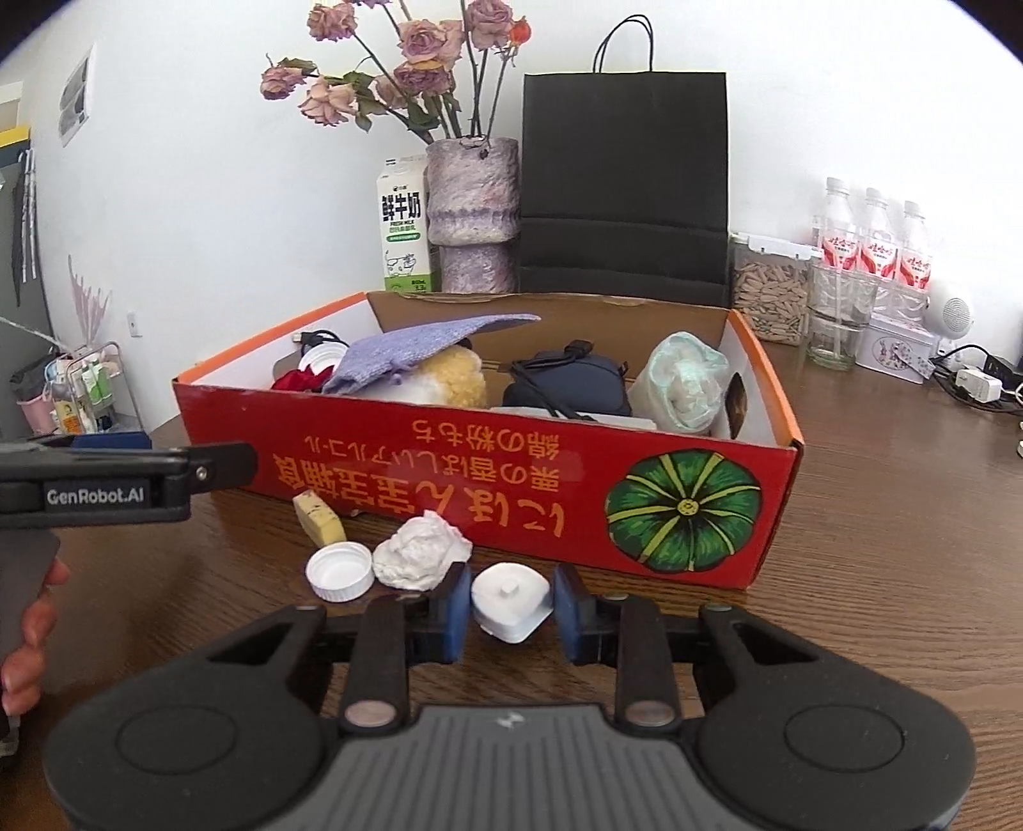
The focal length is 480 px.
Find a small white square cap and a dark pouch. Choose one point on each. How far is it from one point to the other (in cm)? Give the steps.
Small white square cap: pixel (512, 605), depth ~ 13.8 cm
Dark pouch: pixel (570, 383), depth ~ 26.9 cm
Offset across the image ~ 9.4 cm
Depth offset = 26.9 - 13.8 = 13.1 cm
Distance = sqrt(offset across the image**2 + depth offset**2) = sqrt(9.4**2 + 13.1**2) = 16.1 cm
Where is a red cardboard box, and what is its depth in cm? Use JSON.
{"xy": [512, 485], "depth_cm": 18.7}
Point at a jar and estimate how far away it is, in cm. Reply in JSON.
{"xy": [770, 296], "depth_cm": 47.6}
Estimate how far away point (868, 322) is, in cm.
40.0
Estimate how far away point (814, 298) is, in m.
0.434
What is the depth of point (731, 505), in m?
0.162
